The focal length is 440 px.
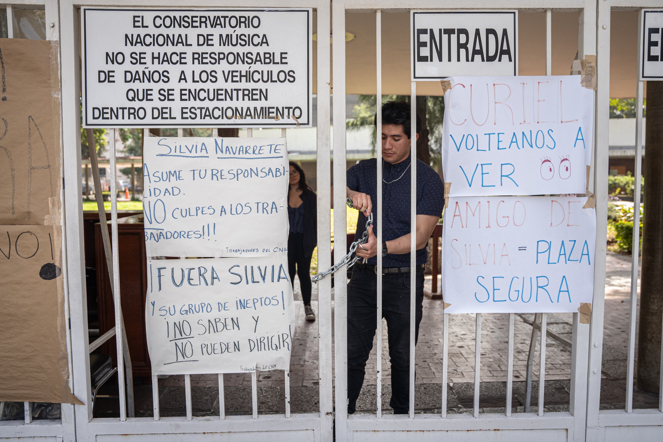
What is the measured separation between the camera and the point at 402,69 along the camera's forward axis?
20.0ft

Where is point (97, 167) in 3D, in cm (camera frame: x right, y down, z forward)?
(-146, -34, 274)

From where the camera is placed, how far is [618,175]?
2577 centimetres

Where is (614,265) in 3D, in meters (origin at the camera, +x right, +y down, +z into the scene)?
(5.85, 0.91, 9.10)

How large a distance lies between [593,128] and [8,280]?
330 centimetres

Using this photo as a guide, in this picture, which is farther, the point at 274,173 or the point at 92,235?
the point at 92,235

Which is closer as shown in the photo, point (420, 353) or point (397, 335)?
point (397, 335)

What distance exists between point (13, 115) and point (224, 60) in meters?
1.15

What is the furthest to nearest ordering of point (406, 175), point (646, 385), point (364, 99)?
point (364, 99), point (646, 385), point (406, 175)

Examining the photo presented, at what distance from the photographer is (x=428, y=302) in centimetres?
639

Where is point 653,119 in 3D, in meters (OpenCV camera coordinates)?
(2.50, -0.79, 3.41)

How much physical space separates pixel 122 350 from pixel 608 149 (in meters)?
3.18

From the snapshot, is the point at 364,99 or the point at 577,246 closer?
the point at 577,246

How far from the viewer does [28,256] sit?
2.38 metres

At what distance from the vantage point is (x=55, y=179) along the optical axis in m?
2.37

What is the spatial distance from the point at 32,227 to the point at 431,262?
6773 millimetres

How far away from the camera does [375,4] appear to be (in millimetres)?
2355

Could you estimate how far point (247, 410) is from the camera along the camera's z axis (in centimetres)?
331

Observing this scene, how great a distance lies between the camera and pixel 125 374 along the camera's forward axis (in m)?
3.46

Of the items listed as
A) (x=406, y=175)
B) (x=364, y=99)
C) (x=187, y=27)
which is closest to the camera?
(x=187, y=27)

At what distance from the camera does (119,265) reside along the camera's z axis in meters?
3.60

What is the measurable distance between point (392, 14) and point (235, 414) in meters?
3.56

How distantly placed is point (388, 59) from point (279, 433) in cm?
453
